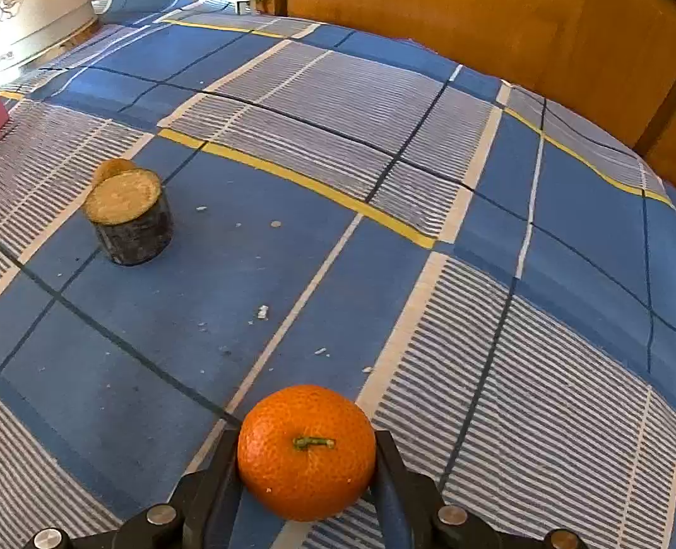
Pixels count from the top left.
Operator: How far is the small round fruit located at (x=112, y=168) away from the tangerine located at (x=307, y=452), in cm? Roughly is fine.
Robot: ~15 cm
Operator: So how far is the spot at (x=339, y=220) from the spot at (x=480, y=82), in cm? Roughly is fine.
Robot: ~19 cm
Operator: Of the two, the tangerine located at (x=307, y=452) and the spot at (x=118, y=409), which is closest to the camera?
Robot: The tangerine located at (x=307, y=452)
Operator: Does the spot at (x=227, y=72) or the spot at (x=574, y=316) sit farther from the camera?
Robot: The spot at (x=227, y=72)
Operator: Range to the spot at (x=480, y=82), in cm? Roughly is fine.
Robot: ~26 cm
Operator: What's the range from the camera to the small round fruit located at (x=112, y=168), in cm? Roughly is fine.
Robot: ~15 cm
